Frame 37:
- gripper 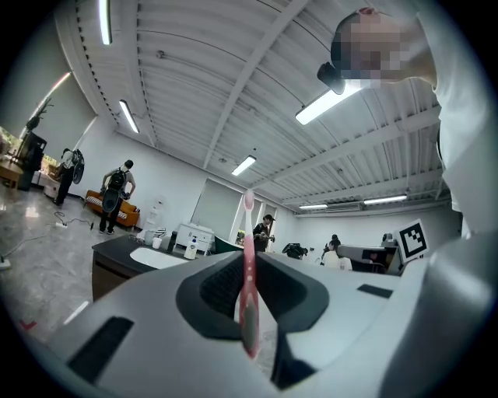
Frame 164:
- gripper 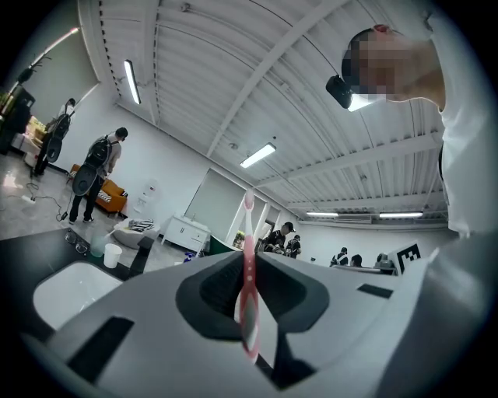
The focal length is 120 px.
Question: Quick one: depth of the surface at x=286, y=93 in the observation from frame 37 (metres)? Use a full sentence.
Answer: Along the camera's viewing axis, the surface at x=286, y=93 in the observation from frame 37 is 1.22 meters out.

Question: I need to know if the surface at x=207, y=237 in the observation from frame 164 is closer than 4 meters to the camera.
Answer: Yes.

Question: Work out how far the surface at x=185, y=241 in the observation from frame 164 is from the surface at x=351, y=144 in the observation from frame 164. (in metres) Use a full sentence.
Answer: The vector from the surface at x=185, y=241 in the observation from frame 164 to the surface at x=351, y=144 in the observation from frame 164 has a length of 3.85 meters.

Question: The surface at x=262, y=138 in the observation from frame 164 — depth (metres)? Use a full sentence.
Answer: The surface at x=262, y=138 in the observation from frame 164 sits 2.18 meters from the camera.

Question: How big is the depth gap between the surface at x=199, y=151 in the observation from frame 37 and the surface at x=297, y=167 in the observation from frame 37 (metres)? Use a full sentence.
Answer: The depth offset of the surface at x=199, y=151 in the observation from frame 37 relative to the surface at x=297, y=167 in the observation from frame 37 is 0.66 meters.

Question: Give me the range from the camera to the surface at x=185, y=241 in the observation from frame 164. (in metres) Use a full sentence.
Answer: Seen from the camera, the surface at x=185, y=241 in the observation from frame 164 lies at a depth of 2.49 meters.

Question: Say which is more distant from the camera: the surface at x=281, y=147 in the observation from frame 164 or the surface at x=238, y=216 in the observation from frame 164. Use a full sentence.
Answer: Comparing the surface at x=238, y=216 in the observation from frame 164 and the surface at x=281, y=147 in the observation from frame 164, the more distant object is the surface at x=238, y=216 in the observation from frame 164.

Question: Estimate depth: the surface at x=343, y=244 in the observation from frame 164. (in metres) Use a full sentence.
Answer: The distance between the lens and the surface at x=343, y=244 in the observation from frame 164 is 3.38 meters.

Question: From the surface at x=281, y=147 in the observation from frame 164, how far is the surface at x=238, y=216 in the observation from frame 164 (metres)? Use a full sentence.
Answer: The actual distance between the surface at x=281, y=147 in the observation from frame 164 and the surface at x=238, y=216 in the observation from frame 164 is close to 2.60 meters.

